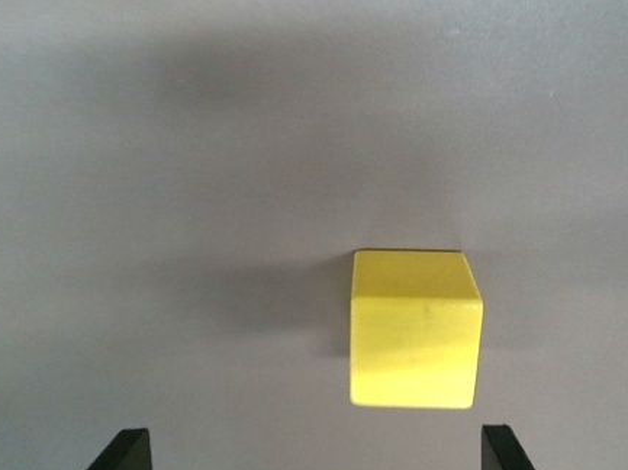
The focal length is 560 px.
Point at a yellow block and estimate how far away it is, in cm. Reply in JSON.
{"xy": [416, 303], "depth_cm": 20.6}
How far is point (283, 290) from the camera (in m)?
0.257
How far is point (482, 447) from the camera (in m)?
0.145
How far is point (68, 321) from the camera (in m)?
0.267
